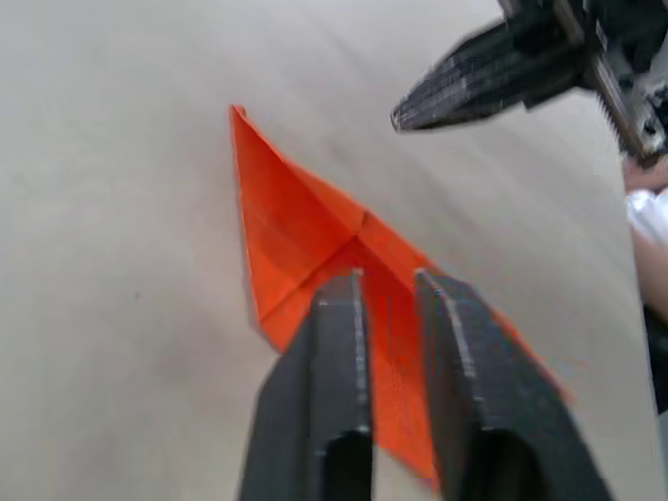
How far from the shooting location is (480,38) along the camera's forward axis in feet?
0.611

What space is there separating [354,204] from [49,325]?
122 mm

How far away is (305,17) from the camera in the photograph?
30.0 centimetres

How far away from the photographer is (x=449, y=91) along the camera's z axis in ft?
0.610

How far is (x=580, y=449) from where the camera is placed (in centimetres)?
5.9

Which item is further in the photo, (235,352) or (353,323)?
(235,352)

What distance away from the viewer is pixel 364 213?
0.209m

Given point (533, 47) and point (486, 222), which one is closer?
point (533, 47)

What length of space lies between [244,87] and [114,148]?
2.96 inches

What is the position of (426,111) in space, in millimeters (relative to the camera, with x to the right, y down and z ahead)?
(35, -52, 188)

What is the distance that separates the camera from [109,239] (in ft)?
0.495

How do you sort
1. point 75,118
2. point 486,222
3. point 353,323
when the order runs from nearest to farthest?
point 353,323
point 75,118
point 486,222

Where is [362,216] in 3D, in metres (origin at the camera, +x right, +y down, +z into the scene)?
(0.012, -0.014, 0.206)

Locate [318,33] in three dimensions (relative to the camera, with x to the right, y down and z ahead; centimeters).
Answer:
(-0.9, -12.9, 29.6)

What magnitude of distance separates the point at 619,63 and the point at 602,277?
0.156m

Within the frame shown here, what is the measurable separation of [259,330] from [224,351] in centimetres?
1.4

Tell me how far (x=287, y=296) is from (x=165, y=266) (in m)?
0.040

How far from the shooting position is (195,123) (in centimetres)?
19.8

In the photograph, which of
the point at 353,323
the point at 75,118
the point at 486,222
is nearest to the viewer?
the point at 353,323

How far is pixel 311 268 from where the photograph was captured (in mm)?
177

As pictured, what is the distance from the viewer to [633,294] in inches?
11.96

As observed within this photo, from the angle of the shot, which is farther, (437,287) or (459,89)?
(459,89)

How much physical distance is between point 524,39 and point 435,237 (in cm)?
8.9
